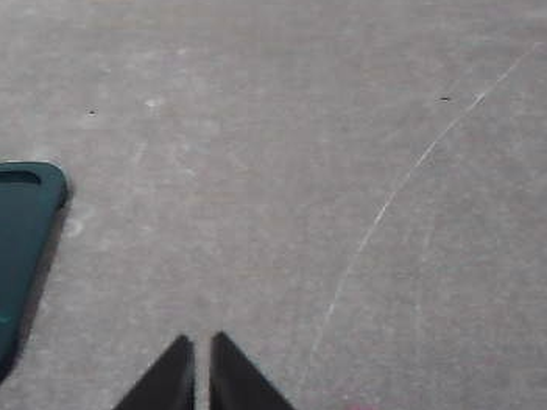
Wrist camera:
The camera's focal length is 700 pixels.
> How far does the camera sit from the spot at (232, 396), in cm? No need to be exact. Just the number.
10
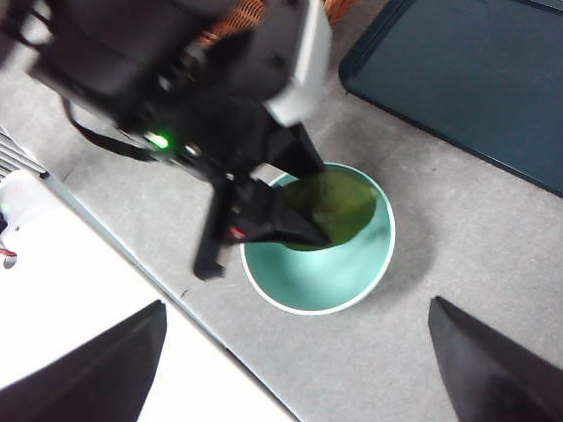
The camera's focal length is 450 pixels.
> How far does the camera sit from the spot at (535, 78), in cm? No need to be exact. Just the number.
37
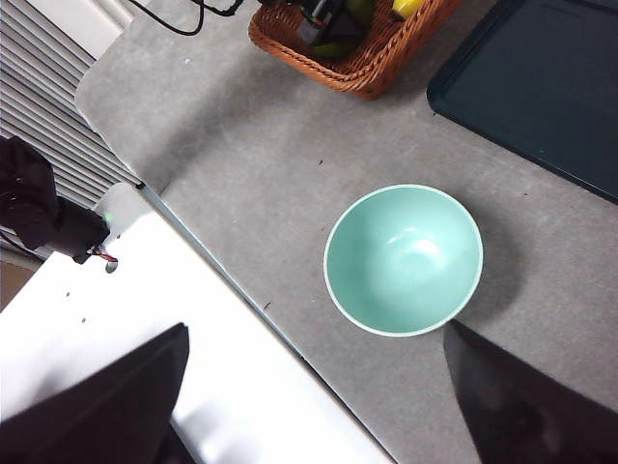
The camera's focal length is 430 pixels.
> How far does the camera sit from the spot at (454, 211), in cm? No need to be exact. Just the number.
33
